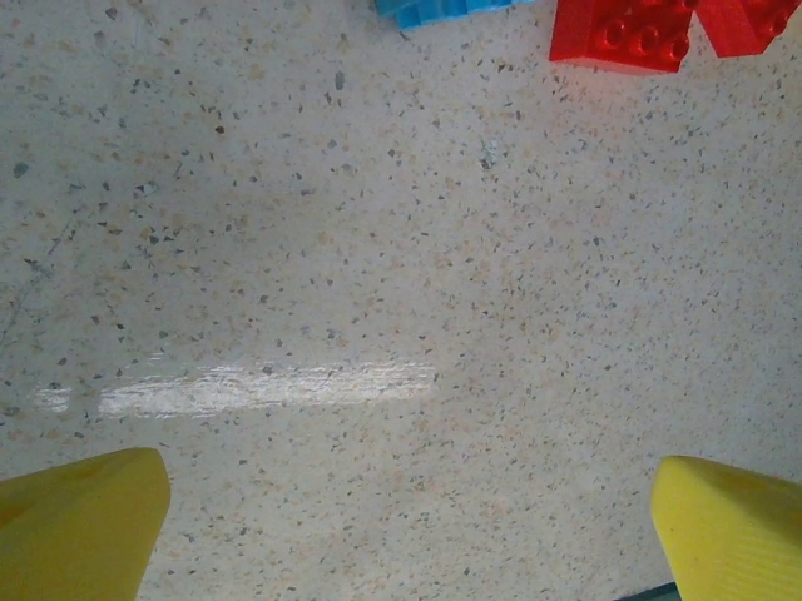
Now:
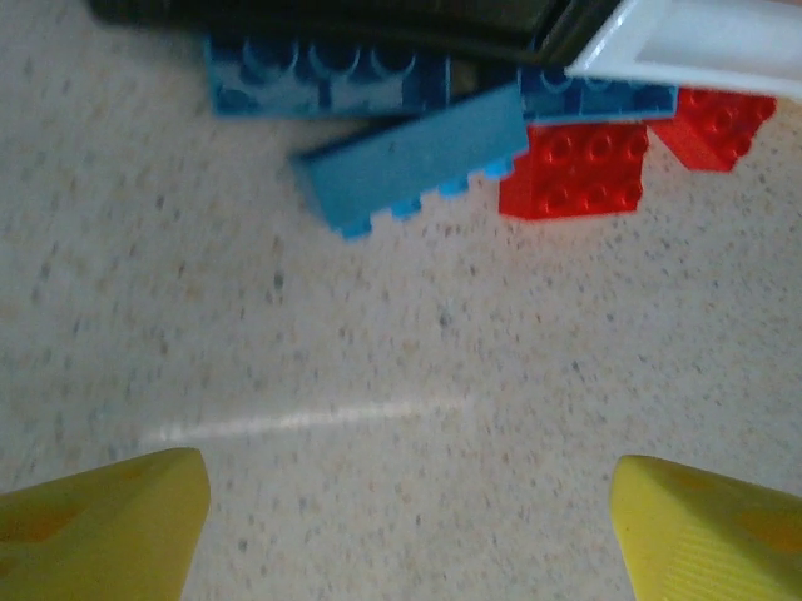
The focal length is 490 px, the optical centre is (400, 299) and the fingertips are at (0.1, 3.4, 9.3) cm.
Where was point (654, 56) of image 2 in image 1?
out of view
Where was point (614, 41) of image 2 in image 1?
out of view
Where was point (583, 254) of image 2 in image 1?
[617, 124]
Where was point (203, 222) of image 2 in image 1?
out of view
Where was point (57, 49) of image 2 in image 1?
out of view
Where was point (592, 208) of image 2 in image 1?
[642, 55]
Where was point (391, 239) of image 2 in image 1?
[450, 62]
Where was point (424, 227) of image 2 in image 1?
[480, 56]
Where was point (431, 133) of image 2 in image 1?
out of view
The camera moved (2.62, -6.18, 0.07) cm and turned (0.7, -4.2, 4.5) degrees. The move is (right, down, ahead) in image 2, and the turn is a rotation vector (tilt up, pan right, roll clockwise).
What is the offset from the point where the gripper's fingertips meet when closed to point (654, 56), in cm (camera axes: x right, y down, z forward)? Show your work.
Match in image 1: out of view, so can't triangulate
Depth by eye ≈ 14.0 cm
Right of the camera ≈ 7.4 cm
Down from the camera ≈ -7.0 cm
Offset = (right, down, depth) − fingertips = (7.4, -7.0, 14.0) − (0.1, 3.4, 9.3) = (7.3, -10.4, 4.7) cm
If I closed now, would that point be between the fingertips? no
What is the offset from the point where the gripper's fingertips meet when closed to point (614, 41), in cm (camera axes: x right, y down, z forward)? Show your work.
Match in image 1: out of view, so can't triangulate
Depth by eye ≈ 13.0 cm
Right of the camera = (x − centre x) × depth / focal length = (614 − 400) × 13.0 / 490 = 5.7 cm
Down from the camera = (y − centre y) × depth / focal length = (41 − 299) × 13.0 / 490 = -6.8 cm
Offset = (right, down, depth) − fingertips = (5.7, -6.8, 13.0) − (0.1, 3.4, 9.3) = (5.6, -10.2, 3.7) cm
If I closed now, would that point be between the fingertips? no
